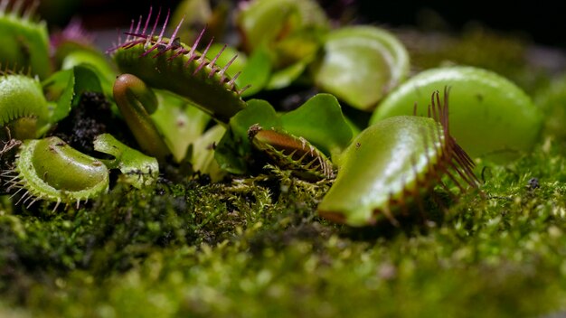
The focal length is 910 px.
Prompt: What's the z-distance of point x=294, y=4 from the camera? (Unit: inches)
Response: Point x=294, y=4 sits 6 inches from the camera.

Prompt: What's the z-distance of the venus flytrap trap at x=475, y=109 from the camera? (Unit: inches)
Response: The venus flytrap trap at x=475, y=109 sits 5 inches from the camera.

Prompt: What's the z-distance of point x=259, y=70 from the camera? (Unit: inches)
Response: Point x=259, y=70 sits 5 inches from the camera.

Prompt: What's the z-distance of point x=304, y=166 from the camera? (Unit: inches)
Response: Point x=304, y=166 sits 4 inches from the camera.

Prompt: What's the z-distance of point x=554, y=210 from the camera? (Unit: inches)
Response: Point x=554, y=210 sits 4 inches from the camera.

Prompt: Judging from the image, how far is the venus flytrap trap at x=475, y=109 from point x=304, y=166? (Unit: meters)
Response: The straight-line distance between the venus flytrap trap at x=475, y=109 and point x=304, y=166 is 0.03 meters.

